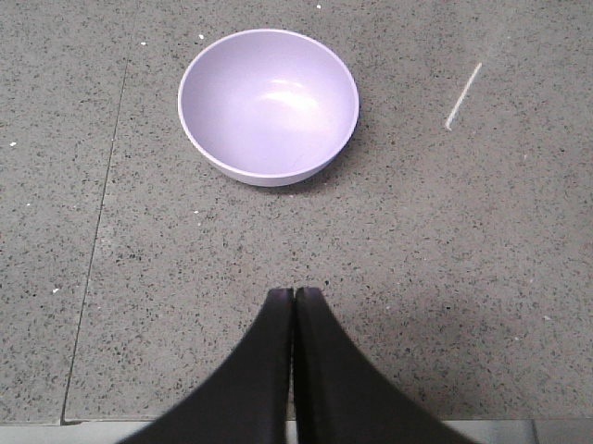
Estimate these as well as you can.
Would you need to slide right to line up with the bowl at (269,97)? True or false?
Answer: False.
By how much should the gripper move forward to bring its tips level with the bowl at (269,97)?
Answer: 29.7 cm.
